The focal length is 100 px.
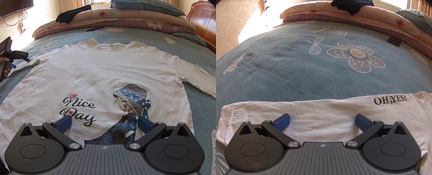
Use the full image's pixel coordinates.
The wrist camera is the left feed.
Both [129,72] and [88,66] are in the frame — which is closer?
[129,72]

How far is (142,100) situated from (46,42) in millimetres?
757

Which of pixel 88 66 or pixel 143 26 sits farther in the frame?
pixel 143 26

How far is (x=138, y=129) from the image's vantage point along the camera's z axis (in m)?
0.134

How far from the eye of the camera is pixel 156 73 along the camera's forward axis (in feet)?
0.752

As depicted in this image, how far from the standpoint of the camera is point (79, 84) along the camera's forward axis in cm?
21.6

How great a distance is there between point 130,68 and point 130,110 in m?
0.128

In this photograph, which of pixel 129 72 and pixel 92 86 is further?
pixel 129 72

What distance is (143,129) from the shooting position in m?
0.110

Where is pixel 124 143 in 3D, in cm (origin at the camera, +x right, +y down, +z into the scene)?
(2.3, 7.5, 12.2)

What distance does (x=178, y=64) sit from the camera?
10.54 inches

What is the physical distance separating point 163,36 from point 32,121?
0.805 meters

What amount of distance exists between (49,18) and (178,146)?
262.4cm

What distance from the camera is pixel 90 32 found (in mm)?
631

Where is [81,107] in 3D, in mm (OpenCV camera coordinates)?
(-46, 35, 167)

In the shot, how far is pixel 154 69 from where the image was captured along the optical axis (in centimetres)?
24.4

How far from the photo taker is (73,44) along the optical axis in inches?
17.24
